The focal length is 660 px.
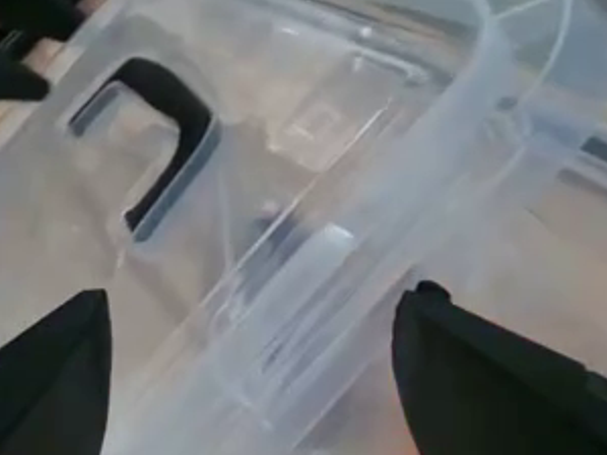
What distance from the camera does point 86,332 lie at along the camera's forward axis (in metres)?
0.08

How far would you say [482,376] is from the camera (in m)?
0.08

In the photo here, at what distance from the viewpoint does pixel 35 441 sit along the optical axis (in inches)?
2.54

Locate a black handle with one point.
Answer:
(187, 118)

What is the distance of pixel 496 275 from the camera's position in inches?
13.30

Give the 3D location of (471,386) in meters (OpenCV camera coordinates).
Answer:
(0.020, 0.019, 0.085)

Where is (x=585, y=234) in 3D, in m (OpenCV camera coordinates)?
(0.129, 0.003, 0.334)

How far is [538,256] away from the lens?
1.103 feet

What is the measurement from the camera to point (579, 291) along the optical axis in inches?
12.69

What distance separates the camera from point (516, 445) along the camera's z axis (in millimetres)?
77

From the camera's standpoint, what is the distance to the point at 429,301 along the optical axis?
3.99 inches
